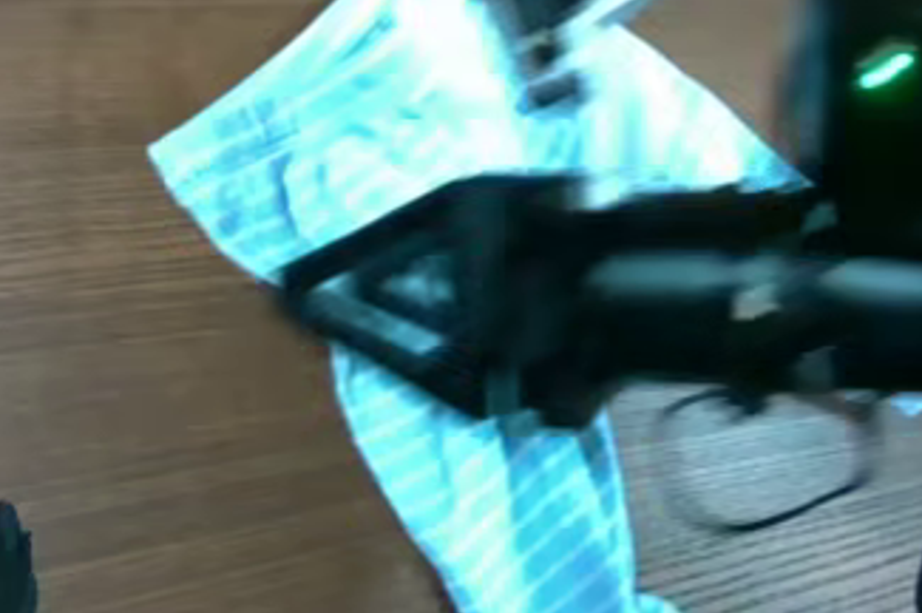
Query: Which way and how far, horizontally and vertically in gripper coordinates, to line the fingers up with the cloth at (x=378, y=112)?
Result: 40 mm left, 44 mm down
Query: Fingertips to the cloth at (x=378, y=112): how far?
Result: 269 mm
